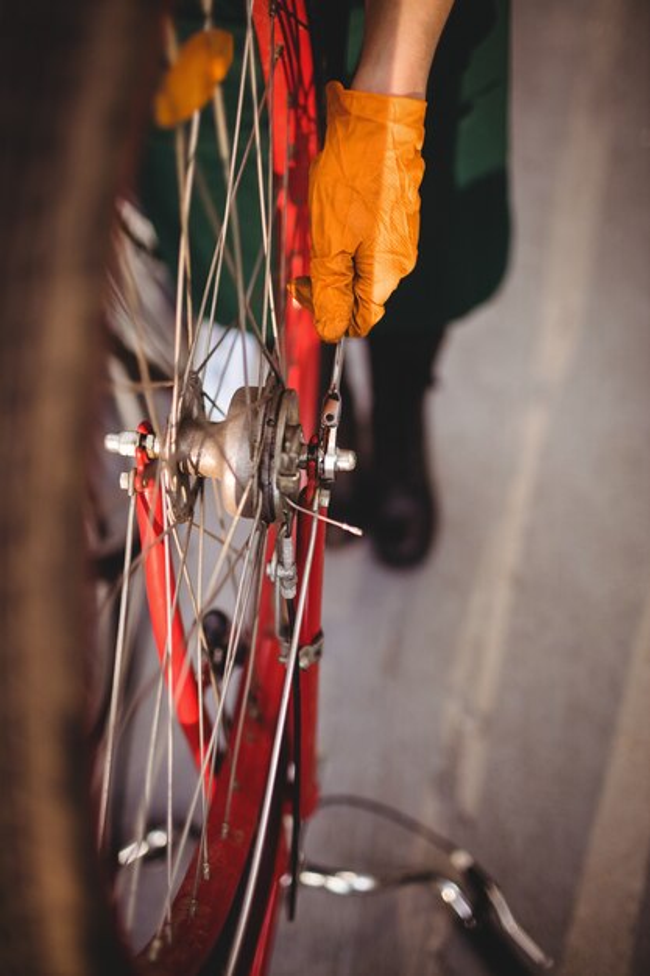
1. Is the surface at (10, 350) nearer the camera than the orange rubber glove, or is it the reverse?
surface at (10, 350)
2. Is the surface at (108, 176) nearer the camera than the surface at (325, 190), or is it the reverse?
surface at (108, 176)
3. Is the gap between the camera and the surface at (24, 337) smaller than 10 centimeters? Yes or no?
No
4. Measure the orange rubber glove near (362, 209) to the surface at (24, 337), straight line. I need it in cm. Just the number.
27.9
